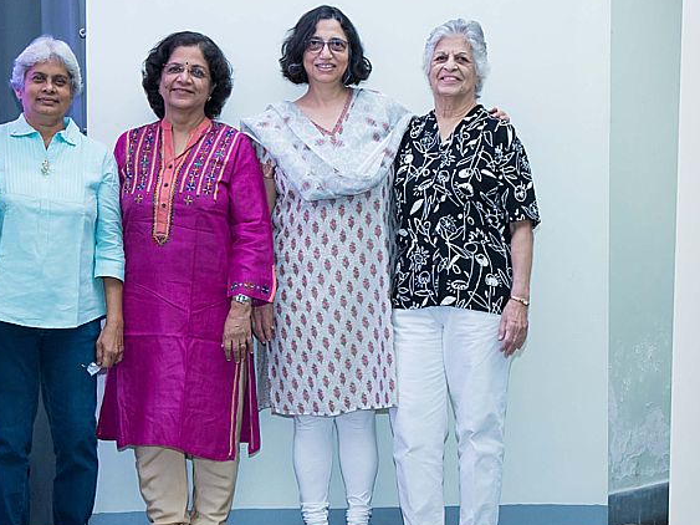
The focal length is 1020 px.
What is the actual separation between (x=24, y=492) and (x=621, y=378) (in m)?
1.94

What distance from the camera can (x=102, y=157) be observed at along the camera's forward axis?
119 inches

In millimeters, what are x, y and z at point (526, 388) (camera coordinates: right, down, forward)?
(588, 420, 3387)

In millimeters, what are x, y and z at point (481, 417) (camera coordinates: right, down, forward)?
(380, 446, 2934)

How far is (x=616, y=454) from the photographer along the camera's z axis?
343 cm

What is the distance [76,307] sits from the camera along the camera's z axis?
9.60 feet

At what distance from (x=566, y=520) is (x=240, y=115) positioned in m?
1.73

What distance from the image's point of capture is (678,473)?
2992mm

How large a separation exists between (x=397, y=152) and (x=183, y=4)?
905 millimetres

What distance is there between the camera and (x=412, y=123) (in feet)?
10.2

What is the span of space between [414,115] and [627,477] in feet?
4.67

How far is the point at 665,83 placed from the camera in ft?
11.5

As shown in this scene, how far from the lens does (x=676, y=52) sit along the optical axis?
3.55 metres

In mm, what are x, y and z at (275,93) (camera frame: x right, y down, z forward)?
(-245, -555, 3380)

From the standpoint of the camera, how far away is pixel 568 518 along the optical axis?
3.38 m

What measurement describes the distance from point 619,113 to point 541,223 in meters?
0.45

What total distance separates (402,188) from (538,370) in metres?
0.83

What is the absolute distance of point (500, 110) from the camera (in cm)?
318
